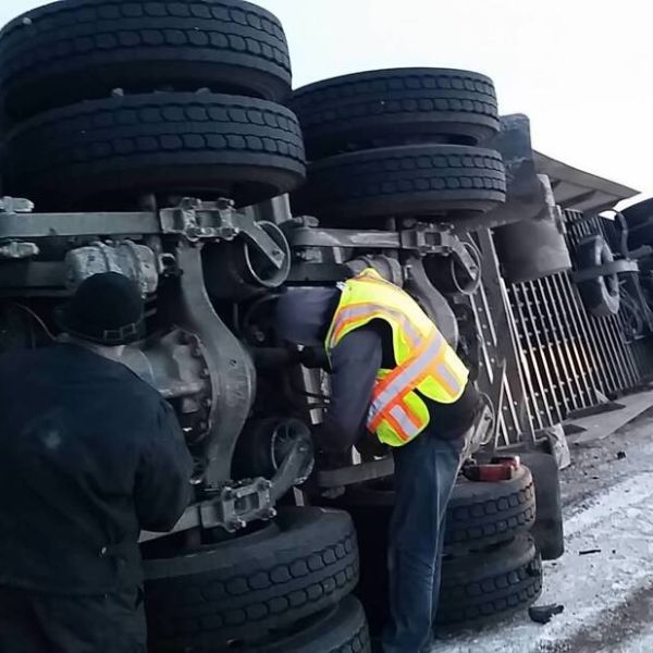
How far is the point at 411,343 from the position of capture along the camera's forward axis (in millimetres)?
2957

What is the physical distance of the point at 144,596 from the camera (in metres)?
2.58

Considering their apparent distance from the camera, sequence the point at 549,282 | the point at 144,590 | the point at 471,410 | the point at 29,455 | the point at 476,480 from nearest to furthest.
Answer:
the point at 29,455 → the point at 144,590 → the point at 471,410 → the point at 476,480 → the point at 549,282

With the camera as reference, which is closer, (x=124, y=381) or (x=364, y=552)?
(x=124, y=381)

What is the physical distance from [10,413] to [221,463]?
868mm

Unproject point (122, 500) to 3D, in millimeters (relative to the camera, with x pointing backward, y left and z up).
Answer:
(-2139, 486, -413)

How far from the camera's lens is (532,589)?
3553 millimetres

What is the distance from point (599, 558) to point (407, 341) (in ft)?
6.05

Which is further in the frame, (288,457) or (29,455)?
(288,457)

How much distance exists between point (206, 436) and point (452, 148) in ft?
4.83

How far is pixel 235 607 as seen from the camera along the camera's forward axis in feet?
8.49

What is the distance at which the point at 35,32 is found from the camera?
270cm

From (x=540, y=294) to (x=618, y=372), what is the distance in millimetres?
1551

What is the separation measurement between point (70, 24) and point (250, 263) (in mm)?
918

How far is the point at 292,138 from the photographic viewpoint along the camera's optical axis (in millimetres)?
2898

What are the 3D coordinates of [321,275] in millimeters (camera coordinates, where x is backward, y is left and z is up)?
(-3418, 19, 192)

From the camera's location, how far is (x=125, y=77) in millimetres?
2682

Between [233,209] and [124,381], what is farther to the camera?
[233,209]

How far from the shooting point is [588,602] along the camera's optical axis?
3.61 meters

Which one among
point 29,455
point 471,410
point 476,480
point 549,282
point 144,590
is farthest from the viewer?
point 549,282

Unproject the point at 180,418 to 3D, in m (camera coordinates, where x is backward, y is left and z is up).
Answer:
(-2.76, 0.45, -0.28)

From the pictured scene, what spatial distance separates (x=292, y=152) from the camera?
2891mm

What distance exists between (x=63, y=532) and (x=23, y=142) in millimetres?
1313
